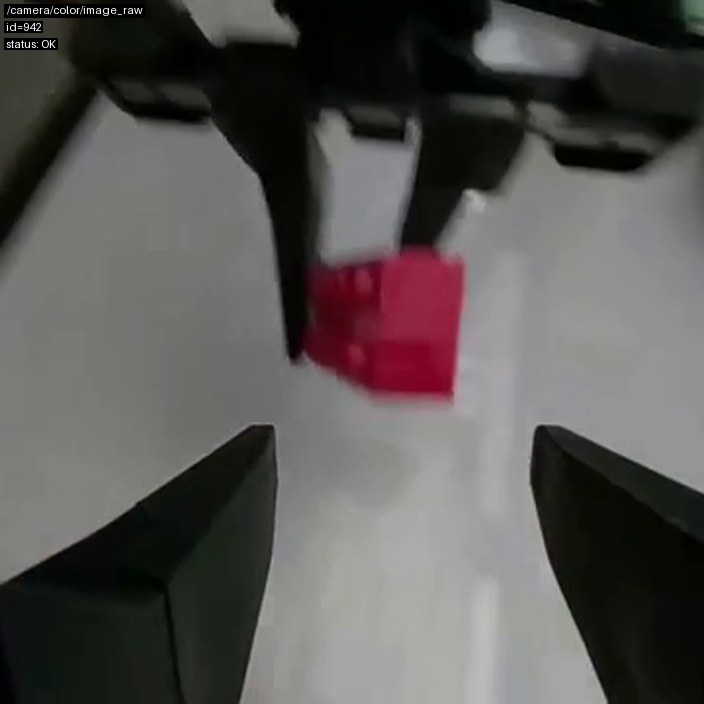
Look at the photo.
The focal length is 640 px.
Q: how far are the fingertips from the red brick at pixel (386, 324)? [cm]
4.9 cm

